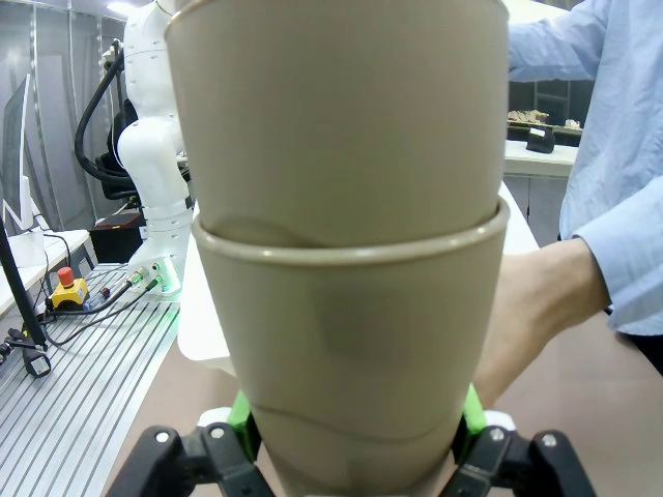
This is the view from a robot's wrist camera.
Depth to the surface at (22, 298), please. Reply in plain English.
Answer:
Looks like 456 mm.
So how far away from us is the surface at (25, 357) in this picture? Reply in plain English.
Answer:
Close to 527 mm.
How far into the scene is the surface at (577, 24), counting from the camera? Reply in plain English.
Answer:
About 402 mm from the camera.
